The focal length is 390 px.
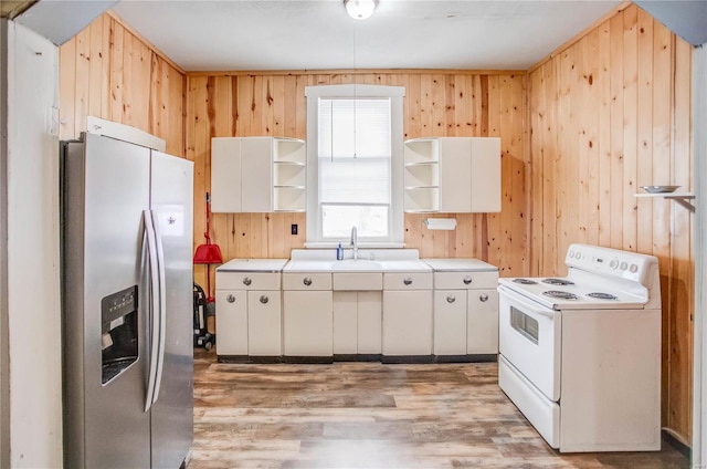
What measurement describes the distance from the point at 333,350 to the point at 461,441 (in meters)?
1.44

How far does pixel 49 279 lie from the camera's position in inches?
46.9

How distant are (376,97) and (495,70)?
1213 mm

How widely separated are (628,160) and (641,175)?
0.52ft

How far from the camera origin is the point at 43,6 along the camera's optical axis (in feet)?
3.48

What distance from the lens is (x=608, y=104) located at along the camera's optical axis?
2.79 m

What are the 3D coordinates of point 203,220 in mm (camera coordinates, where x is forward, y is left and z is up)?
(3963, 1502, 139)

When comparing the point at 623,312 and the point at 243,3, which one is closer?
the point at 623,312

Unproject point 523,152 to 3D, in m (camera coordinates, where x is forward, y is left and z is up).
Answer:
(3.99, -1.72, 0.83)

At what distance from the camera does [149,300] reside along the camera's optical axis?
1603 millimetres

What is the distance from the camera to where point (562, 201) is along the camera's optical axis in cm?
336

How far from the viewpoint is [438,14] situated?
2.79 metres

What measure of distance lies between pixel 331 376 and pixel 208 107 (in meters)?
2.84

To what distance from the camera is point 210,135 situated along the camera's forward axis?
13.0ft

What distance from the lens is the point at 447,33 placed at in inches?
122

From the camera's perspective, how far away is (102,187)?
133 cm

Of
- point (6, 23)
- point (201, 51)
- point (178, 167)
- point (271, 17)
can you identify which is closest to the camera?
point (6, 23)

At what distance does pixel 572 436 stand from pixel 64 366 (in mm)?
2456

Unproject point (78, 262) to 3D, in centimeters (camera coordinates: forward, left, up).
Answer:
(127, 88, -9)

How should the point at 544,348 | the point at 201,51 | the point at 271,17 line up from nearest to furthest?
1. the point at 544,348
2. the point at 271,17
3. the point at 201,51

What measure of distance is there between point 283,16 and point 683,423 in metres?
3.54

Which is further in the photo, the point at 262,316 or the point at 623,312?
the point at 262,316

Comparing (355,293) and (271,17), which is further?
(355,293)
